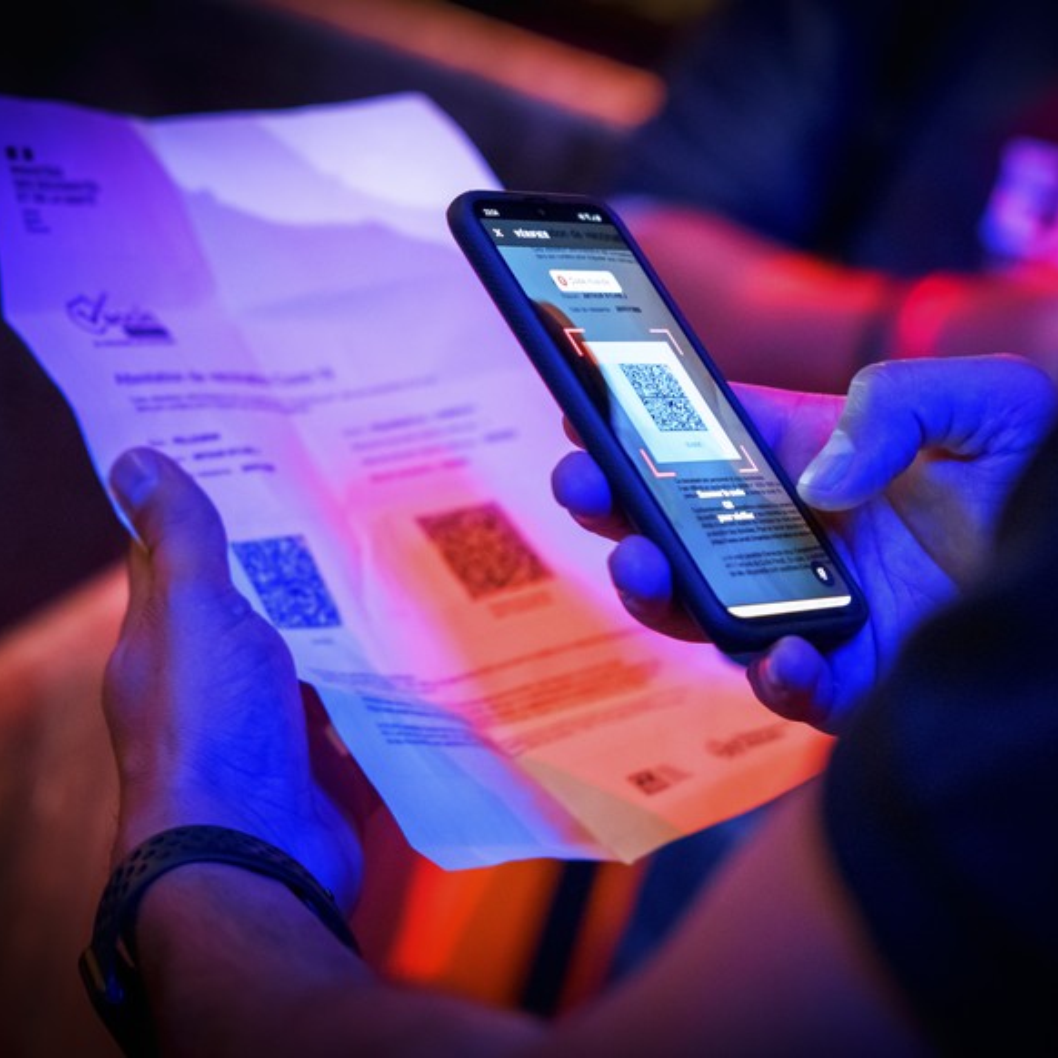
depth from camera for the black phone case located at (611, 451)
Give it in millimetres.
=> Looks like 490 millimetres.
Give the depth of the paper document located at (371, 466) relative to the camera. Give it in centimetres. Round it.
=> Its depth is about 53 centimetres.
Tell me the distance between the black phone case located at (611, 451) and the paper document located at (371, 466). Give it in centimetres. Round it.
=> Around 8 centimetres.
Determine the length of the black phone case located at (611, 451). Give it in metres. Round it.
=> I'd guess 0.16 metres.
